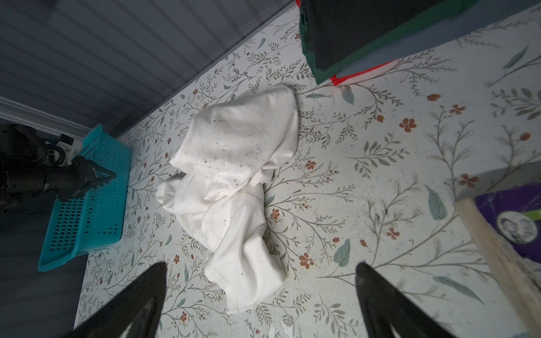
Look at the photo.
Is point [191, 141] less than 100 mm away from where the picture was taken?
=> nope
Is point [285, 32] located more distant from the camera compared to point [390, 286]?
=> yep
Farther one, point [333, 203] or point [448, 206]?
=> point [333, 203]
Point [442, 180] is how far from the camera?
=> approx. 214 mm
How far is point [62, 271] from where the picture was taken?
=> approx. 587 mm
